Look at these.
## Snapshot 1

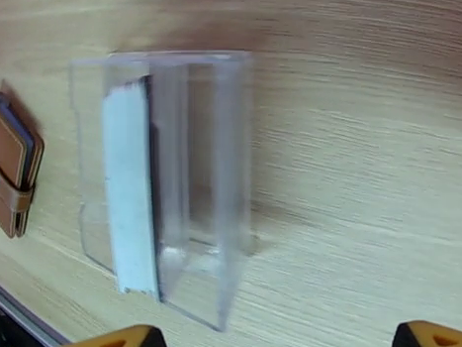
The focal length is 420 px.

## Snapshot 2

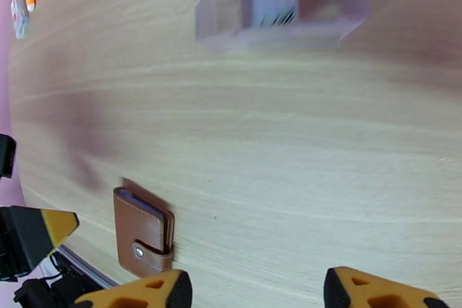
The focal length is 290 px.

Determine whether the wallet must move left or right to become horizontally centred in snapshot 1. right
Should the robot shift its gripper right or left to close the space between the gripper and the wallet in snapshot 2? left
